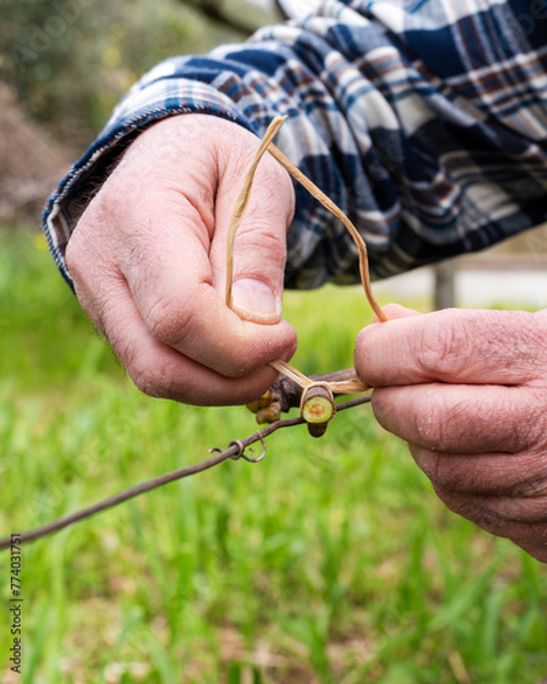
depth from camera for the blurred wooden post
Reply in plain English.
The blurred wooden post sits about 12.1 feet away.
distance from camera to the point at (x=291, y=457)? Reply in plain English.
Around 10.5 feet.
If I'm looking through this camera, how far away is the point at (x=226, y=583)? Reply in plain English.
The depth is 8.2 feet.
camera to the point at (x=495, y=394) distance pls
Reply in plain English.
The camera is 4.7 feet from the point at (x=495, y=394).
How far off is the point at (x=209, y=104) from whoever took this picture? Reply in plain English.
Depth: 5.5 feet.
